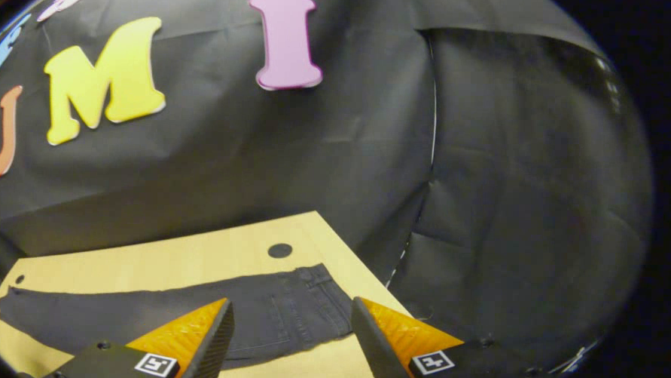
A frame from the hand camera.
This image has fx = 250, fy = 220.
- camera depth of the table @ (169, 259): 43 centimeters
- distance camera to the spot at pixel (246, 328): 28 centimeters
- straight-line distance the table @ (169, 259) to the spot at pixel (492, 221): 90 centimeters
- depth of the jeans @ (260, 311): 31 centimeters
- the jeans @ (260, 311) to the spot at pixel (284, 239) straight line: 24 centimeters
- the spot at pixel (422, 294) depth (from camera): 89 centimeters
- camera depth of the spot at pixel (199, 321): 9 centimeters
